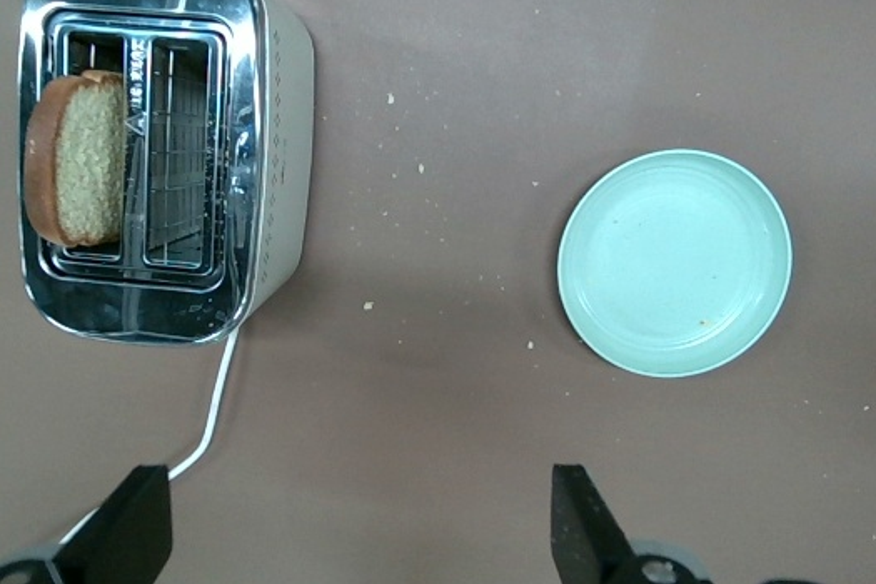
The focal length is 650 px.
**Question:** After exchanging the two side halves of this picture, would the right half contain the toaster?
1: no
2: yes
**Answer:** 2

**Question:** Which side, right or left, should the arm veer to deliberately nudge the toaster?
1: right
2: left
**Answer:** 2

